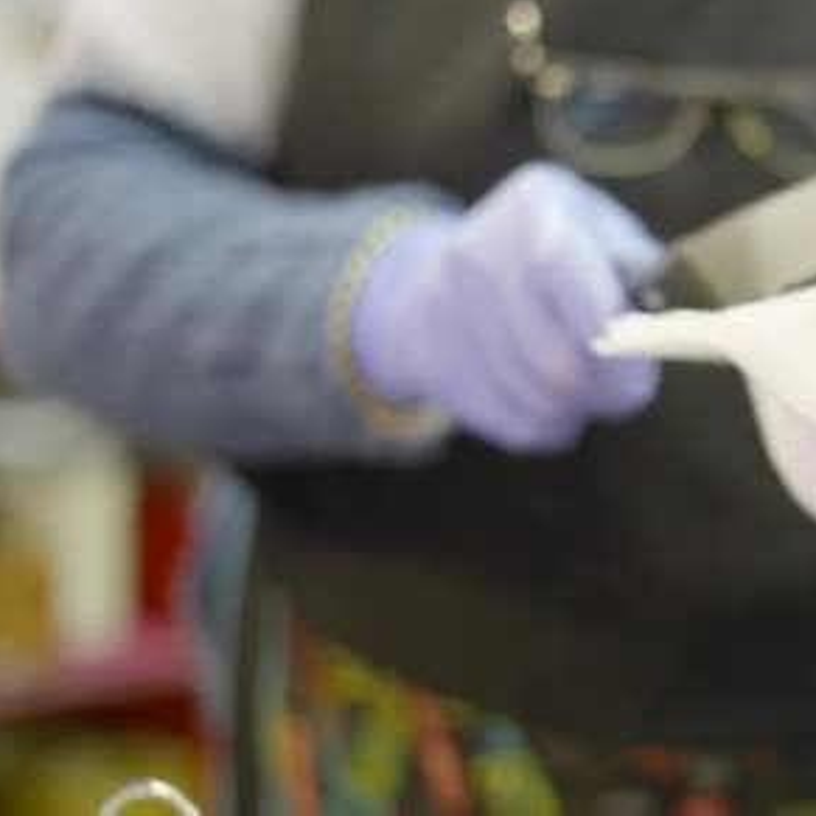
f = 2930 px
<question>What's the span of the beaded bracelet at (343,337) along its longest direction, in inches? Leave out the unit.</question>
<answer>3.2</answer>
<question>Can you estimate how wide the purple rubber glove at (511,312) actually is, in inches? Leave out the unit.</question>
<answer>3.8</answer>
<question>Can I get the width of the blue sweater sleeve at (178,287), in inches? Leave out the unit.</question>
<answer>4.6</answer>
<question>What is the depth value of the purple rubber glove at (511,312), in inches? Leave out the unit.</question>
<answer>42.4</answer>
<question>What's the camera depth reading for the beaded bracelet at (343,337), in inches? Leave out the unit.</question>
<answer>45.2</answer>
